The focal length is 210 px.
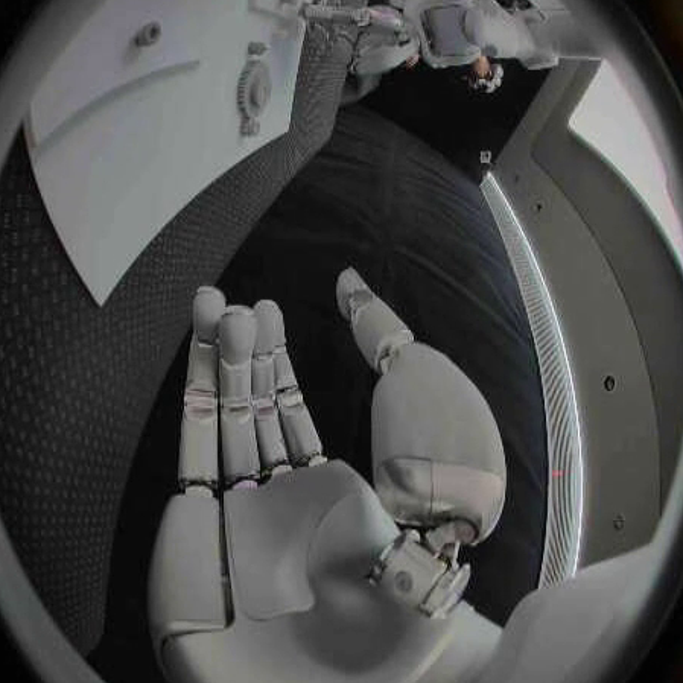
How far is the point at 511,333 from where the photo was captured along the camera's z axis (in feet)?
3.926

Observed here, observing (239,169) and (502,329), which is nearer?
(239,169)

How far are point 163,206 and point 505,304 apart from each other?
1.884m

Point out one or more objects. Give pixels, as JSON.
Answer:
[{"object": "board", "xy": [137, 163]}]

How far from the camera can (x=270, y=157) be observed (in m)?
0.300

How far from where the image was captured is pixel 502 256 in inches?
66.01

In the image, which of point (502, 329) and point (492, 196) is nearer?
point (502, 329)

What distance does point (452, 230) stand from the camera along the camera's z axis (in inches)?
57.01

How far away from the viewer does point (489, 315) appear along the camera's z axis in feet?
3.836

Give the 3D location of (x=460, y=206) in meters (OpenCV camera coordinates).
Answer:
(1.237, -1.112, 1.755)

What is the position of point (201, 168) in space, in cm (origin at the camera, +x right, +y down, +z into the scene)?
(-14.4, -14.8, 15.4)

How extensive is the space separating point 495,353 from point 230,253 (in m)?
1.353

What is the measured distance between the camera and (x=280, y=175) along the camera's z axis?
0.381 meters

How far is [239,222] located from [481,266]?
67.85 inches

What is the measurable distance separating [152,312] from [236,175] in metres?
0.186

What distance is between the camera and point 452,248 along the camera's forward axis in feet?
4.343

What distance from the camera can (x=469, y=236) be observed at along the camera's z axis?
5.007 ft

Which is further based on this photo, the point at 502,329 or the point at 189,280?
the point at 502,329
